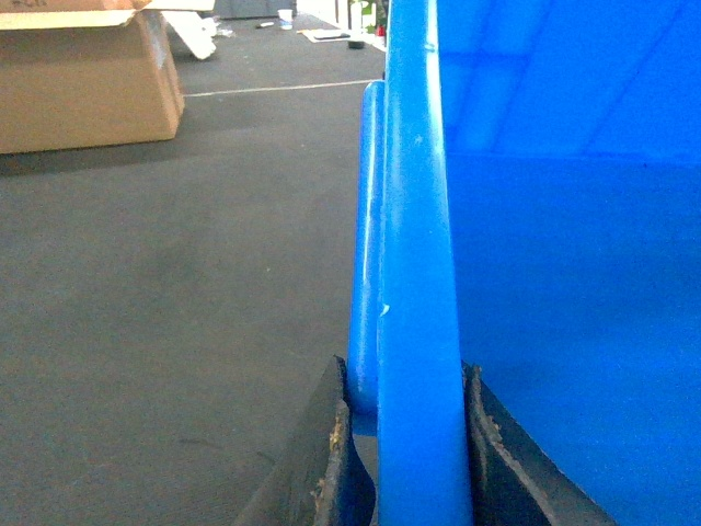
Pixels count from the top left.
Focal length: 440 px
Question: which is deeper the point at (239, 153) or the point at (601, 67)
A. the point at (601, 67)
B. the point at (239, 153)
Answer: B

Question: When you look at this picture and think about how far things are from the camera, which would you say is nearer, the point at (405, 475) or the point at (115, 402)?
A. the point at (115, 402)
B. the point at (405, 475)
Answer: B

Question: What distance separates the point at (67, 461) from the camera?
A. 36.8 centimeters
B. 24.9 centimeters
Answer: A

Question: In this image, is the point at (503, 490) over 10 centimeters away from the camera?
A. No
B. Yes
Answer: A

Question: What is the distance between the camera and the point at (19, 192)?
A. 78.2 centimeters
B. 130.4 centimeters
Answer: A

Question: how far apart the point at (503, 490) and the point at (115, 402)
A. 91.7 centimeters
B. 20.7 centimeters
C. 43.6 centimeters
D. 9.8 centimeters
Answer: C

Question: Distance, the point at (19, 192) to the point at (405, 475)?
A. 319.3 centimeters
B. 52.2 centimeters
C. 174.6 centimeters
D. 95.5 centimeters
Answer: D

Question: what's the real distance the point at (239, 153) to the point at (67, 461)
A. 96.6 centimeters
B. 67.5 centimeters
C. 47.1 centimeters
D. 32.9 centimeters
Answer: B

